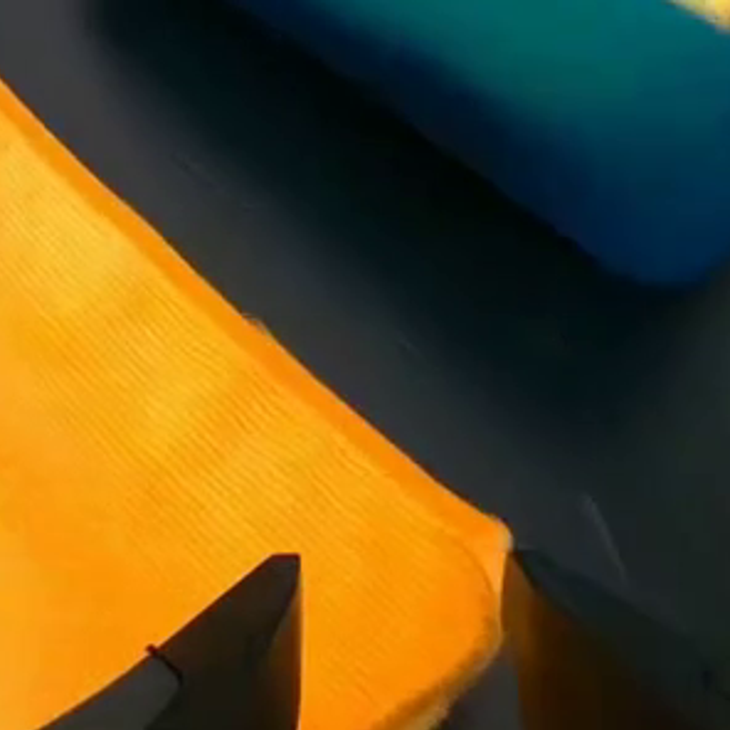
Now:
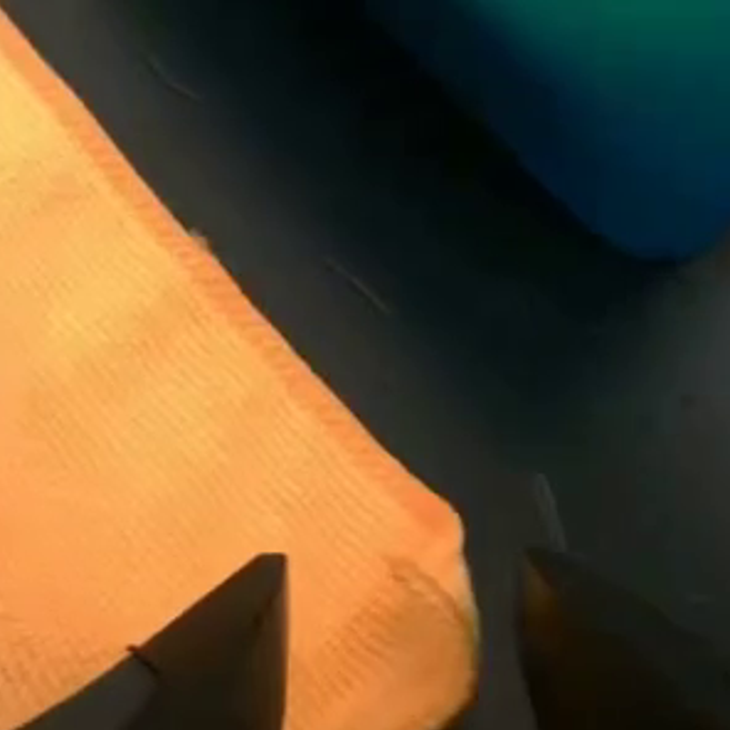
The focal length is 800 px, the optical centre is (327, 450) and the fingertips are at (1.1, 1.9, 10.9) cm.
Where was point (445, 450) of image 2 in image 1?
[502, 482]
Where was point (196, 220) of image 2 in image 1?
[255, 312]
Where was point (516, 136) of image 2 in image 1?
[529, 191]
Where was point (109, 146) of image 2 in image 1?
[176, 259]
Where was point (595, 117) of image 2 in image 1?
[594, 169]
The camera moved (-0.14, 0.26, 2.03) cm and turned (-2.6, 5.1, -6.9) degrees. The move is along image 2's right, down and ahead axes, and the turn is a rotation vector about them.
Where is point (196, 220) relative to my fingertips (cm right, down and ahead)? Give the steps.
Match in image 1: (255, 312)
Lens distortion: small
With the camera's turn undone = (255, 312) rotated by (2.6, -5.1, 6.9) degrees = (201, 260)
Parallax in y = 260 − 220 = 40 px
Pixels from centre = 260 − 450 = -190 px
Depth = (focal length × move down − pixels from centre × move ahead) / parallax = (800 × 0.26 − (-190) × 2.03) / 40 = (208 − (-385.7)) / 40 = 593.7 / 40 = 14.8 cm
Right of the camera = (x − centre x) × depth / focal length = (196 − 327) × 14.8 / 800 = -2.4 cm
Down from the camera = (y − centre y) × depth / focal length = (220 − 450) × 14.8 / 800 = -4.3 cm
From the fingertips = (right, down, depth) − fingertips = (-2.4, -4.3, 14.8) − (1.1, 1.9, 10.9) = (-3.5, -6.2, 3.9) cm
Between the fingers? no
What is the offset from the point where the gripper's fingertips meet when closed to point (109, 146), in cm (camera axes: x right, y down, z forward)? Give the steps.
Match in image 1: (176, 259)
Lens distortion: small
With the camera's turn undone = (176, 259) rotated by (2.6, -5.1, 6.9) degrees = (126, 194)
Parallax in y = 194 − 146 = 48 px
Pixels from centre = 194 − 450 = -256 px
Depth = (focal length × move down − pixels from centre × move ahead) / parallax = (800 × 0.26 − (-256) × 2.03) / 48 = (208 − (-519.68)) / 48 = 727.68 / 48 = 15.2 cm
Right of the camera = (x − centre x) × depth / focal length = (109 − 327) × 15.2 / 800 = -4.1 cm
Down from the camera = (y − centre y) × depth / focal length = (146 − 450) × 15.2 / 800 = -5.8 cm
From the fingertips = (right, down, depth) − fingertips = (-4.1, -5.8, 15.2) − (1.1, 1.9, 10.9) = (-5.2, -7.7, 4.3) cm
Between the fingers? no
